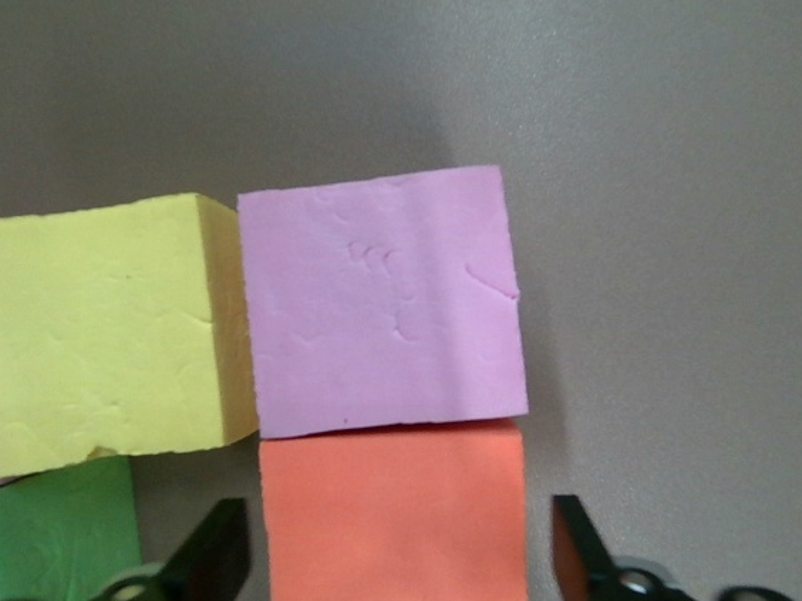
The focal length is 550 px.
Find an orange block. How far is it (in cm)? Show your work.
Pixel: (397, 523)
Edges: (270, 545), (524, 533)
Apparent size = sqrt((524 - 270)^2 + (545 - 533)^2) = 254 px
Real size: about 5.9 cm
Depth = focal length * real size / apparent size = 550 * 5.9 / 254 = 12.8 cm
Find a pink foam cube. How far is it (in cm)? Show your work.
Pixel: (381, 289)
Edges: (250, 316), (517, 289)
Apparent size = sqrt((517 - 250)^2 + (316 - 289)^2) = 268 px
Real size: about 6.3 cm
Depth = focal length * real size / apparent size = 550 * 6.3 / 268 = 12.9 cm
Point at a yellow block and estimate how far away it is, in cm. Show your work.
Pixel: (115, 345)
Edges: (94, 208), (127, 453)
Apparent size = sqrt((127 - 94)^2 + (453 - 208)^2) = 247 px
Real size: about 5.8 cm
Depth = focal length * real size / apparent size = 550 * 5.8 / 247 = 12.9 cm
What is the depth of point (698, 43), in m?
0.188
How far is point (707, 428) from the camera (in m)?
0.183
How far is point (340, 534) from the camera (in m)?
0.126
